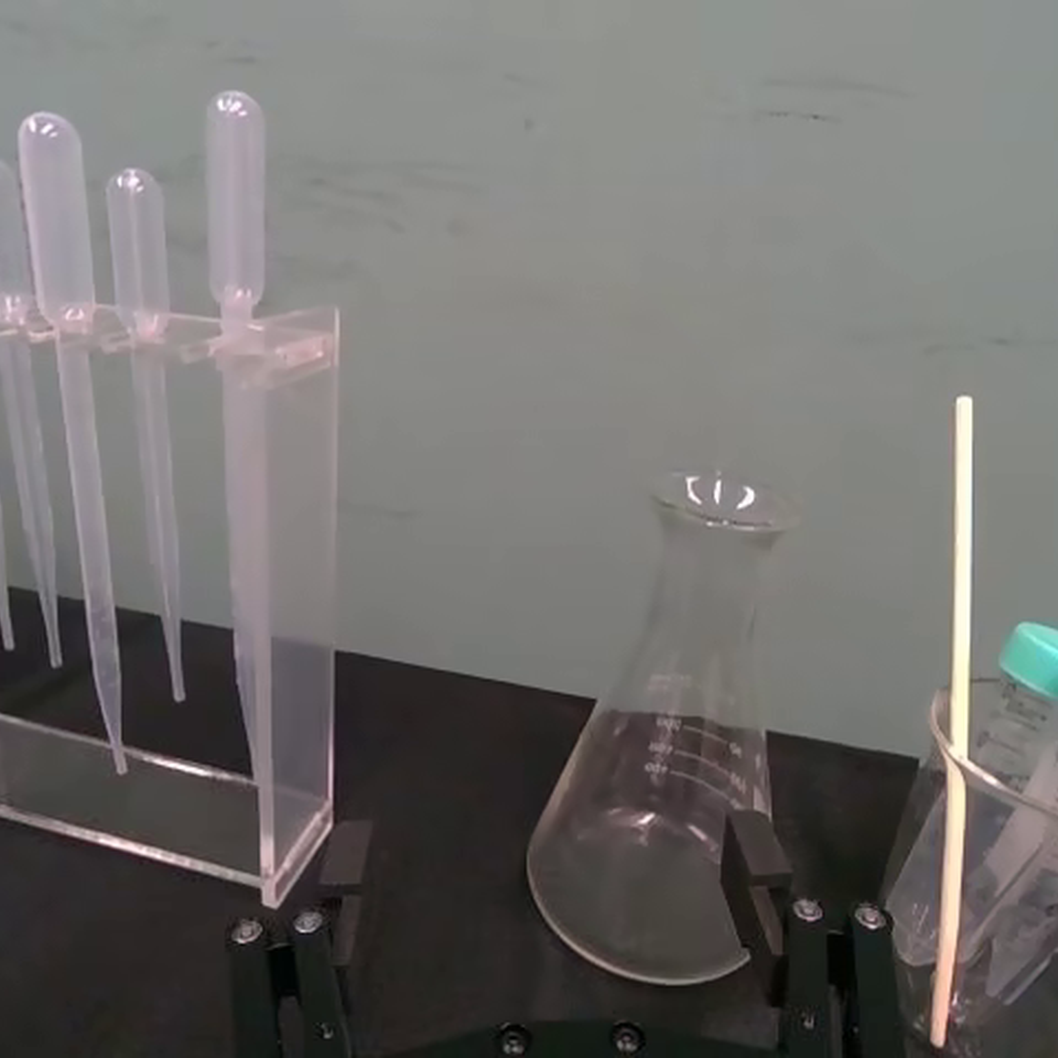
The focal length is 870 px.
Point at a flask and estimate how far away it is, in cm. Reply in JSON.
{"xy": [666, 752], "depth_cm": 25.3}
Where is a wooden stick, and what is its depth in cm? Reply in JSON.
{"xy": [957, 704], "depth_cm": 25.1}
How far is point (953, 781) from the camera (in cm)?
24.1
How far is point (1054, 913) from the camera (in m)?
0.23
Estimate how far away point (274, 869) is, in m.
0.28
